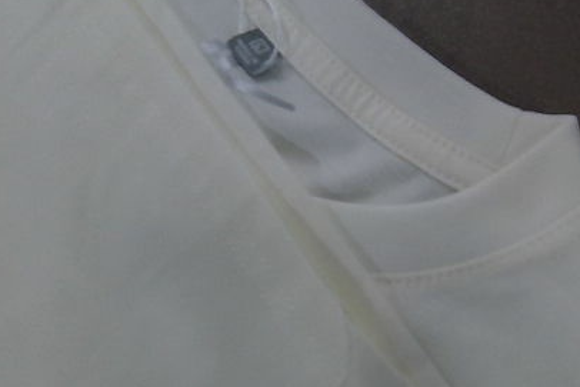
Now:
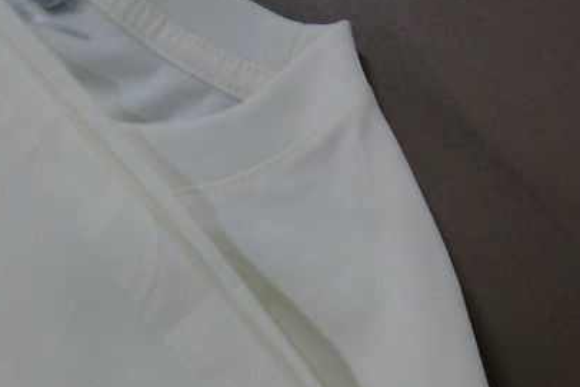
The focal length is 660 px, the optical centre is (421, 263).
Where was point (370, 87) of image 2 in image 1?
out of view
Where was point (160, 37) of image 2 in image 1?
[370, 115]
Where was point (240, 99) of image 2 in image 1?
[454, 188]
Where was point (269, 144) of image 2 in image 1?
[482, 240]
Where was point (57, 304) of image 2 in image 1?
out of view
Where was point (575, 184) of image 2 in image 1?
out of view
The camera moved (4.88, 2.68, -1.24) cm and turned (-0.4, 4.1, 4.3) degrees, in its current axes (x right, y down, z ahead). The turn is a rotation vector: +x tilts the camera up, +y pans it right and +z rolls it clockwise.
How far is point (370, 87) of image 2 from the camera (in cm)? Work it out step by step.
Match in image 1: out of view, so can't triangulate
Depth by eye ≈ 19.6 cm
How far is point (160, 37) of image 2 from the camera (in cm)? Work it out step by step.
Match in image 1: (370, 115)
Lens distortion: small
Corrected for the turn = (370, 115) rotated by (0.4, -4.1, -4.3) degrees = (311, 115)
Parallax in x = 311 - 160 = 151 px
Pixels from centre = 311 - 421 = -110 px
Depth = (focal length · move right - pixels from centre · move ahead) / parallax = (660 · 4.88 - (-110) · (-1.24)) / 151 = (3220.8 - 136.4) / 151 = 3084.4 / 151 = 20.4 cm
